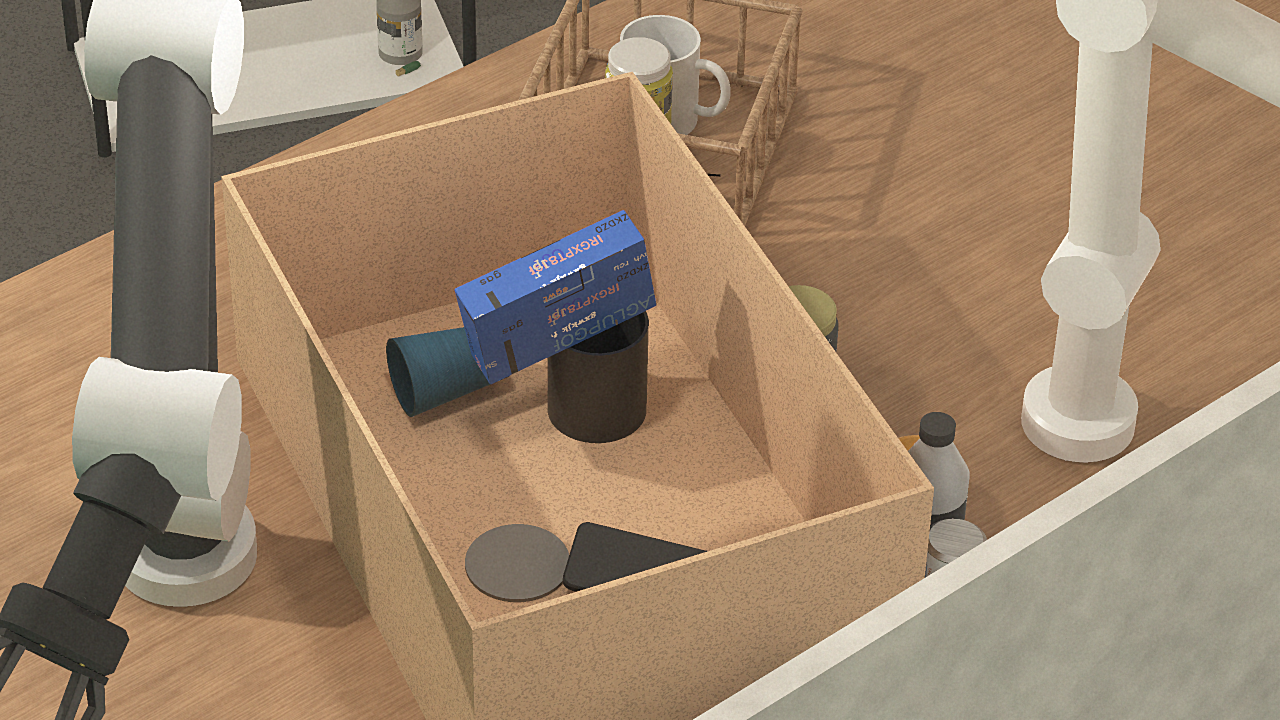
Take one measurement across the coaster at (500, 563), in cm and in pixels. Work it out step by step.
Real size: about 8.8 cm
Opposite edges: (465, 563), (566, 563)
Size in pixels = 566 - 465 = 101 px
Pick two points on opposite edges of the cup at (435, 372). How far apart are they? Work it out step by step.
Real size: about 6.5 cm
Opposite edges: (420, 334), (447, 401)
Size in pixels = sqrt((447 - 420)^2 + (401 - 334)^2) = 72 px
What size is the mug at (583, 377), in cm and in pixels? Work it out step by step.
Real size: about 8.9 cm
Opposite edges: (547, 377), (646, 377)
Size in pixels = 646 - 547 = 99 px
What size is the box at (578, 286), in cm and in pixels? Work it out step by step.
Real size: about 17.4 cm
Opposite edges: (467, 339), (646, 255)
Size in pixels = sqrt((646 - 467)^2 + (339 - 255)^2) = 198 px
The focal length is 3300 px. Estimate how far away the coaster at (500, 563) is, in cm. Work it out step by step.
Distance from the camera = focal length * real size / size in pixels = 3300 * 8.8 / 101 = 287.5 cm
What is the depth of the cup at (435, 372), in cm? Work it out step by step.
Distance from the camera = focal length * real size / size in pixels = 3300 * 6.5 / 72 = 297.9 cm
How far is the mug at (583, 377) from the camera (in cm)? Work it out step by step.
Distance from the camera = focal length * real size / size in pixels = 3300 * 8.9 / 99 = 296.7 cm
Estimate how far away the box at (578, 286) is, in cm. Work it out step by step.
Distance from the camera = focal length * real size / size in pixels = 3300 * 17.4 / 198 = 290.0 cm
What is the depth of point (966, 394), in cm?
306.6
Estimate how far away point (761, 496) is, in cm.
295.6
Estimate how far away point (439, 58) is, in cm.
472.8
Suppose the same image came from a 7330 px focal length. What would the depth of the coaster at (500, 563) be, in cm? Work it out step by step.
Distance from the camera = focal length * real size / size in pixels = 7330 * 8.8 / 101 = 638.7 cm
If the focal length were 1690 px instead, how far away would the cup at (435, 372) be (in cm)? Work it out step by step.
Distance from the camera = focal length * real size / size in pixels = 1690 * 6.5 / 72 = 152.6 cm
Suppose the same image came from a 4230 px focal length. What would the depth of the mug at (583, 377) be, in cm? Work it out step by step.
Distance from the camera = focal length * real size / size in pixels = 4230 * 8.9 / 99 = 380.3 cm
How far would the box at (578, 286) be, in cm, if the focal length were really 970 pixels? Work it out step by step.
Distance from the camera = focal length * real size / size in pixels = 970 * 17.4 / 198 = 85.2 cm
